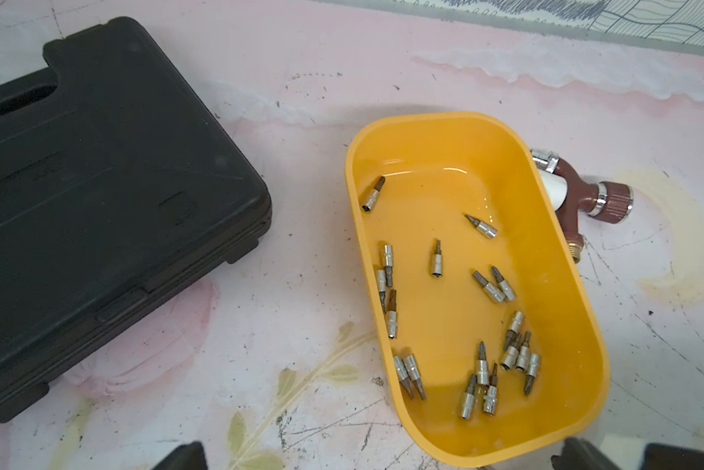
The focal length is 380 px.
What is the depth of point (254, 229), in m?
0.283
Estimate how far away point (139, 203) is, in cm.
24.3
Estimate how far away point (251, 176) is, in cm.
26.8
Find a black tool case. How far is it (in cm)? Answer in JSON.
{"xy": [48, 204], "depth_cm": 23.2}
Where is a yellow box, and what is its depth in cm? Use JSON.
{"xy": [455, 165], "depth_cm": 37.0}
